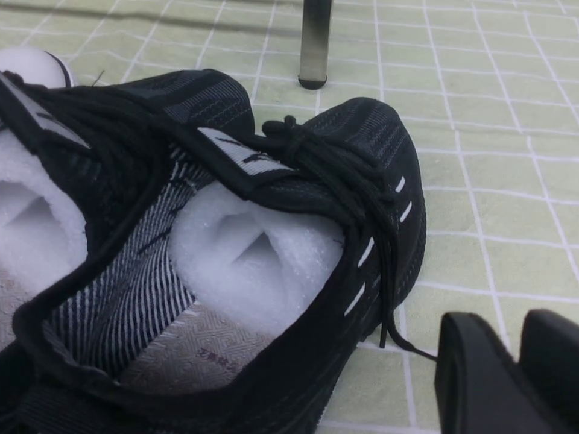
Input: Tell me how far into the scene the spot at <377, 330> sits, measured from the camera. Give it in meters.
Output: 0.266 meters
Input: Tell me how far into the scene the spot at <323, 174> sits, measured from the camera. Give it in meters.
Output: 0.202 meters
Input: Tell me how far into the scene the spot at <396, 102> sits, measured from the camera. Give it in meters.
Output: 0.423 meters
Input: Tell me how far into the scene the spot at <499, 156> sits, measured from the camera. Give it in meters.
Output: 0.376 meters
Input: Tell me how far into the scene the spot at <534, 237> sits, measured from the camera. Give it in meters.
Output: 0.320 meters
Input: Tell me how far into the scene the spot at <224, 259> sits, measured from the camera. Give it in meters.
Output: 0.235 meters
